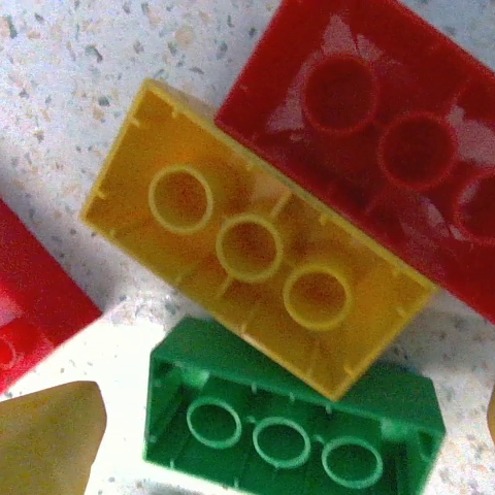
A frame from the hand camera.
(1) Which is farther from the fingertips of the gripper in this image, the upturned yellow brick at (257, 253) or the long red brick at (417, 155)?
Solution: the long red brick
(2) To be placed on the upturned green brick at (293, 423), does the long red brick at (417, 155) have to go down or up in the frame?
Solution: down
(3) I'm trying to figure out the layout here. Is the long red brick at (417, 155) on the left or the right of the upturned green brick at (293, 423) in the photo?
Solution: right
